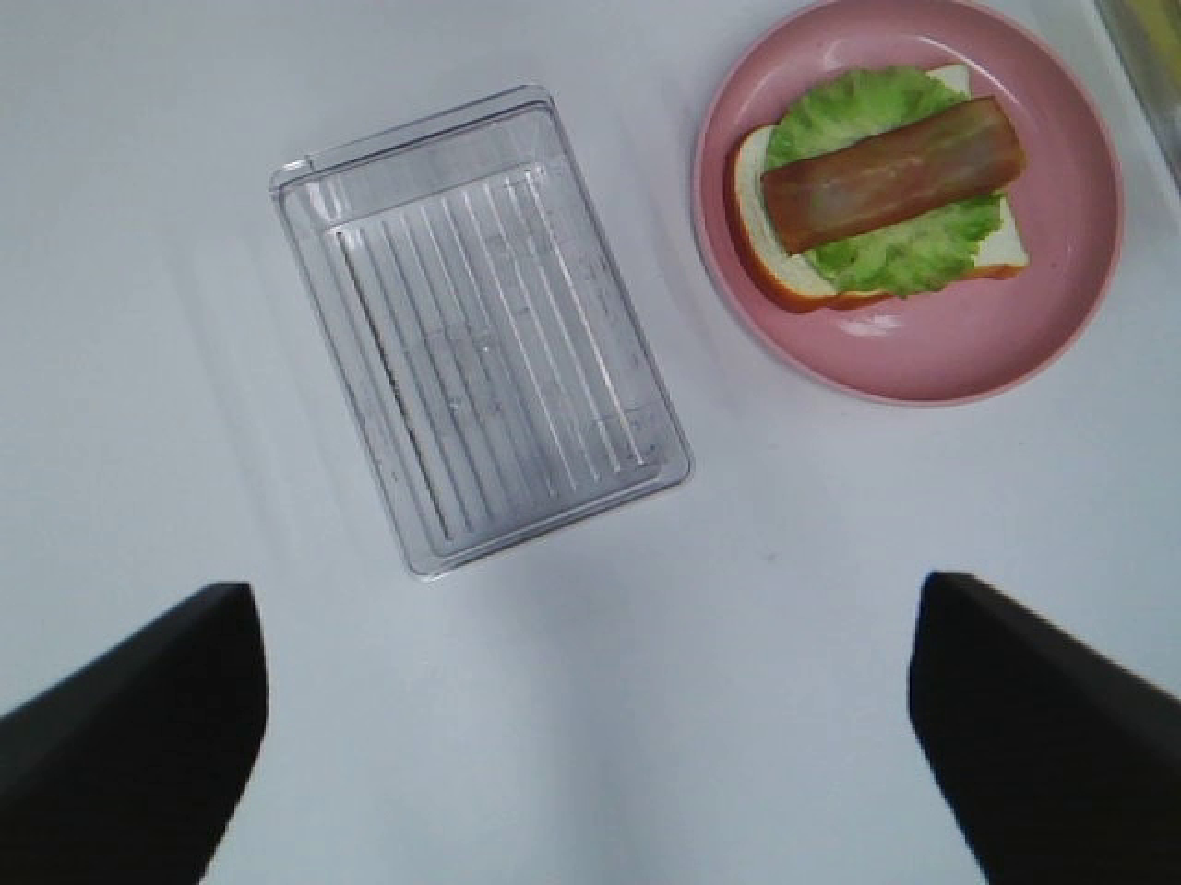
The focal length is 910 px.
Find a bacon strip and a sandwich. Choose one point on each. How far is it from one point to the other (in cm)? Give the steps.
Bacon strip: at (929, 165), depth ≈ 43.5 cm
Sandwich: at (862, 201), depth ≈ 43.1 cm
Gap in the image plane ≈ 3.7 cm
Depth gap = 43.5 - 43.1 = 0.4 cm
Distance = sqrt(gap in the image plane^2 + depth gap^2) = sqrt(3.7^2 + 0.4^2) = 3.7 cm
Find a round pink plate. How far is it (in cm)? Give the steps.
Pixel: (962, 342)
Edges: (694, 201), (1121, 201)
Apparent size = 1121 - 694 = 427 px
Actual size ≈ 20.4 cm
Distance from the camera = focal length * actual size / apparent size = 910 * 20.4 / 427 = 43.5 cm
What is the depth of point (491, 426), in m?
0.44
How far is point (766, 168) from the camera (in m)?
0.44
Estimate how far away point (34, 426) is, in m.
0.43
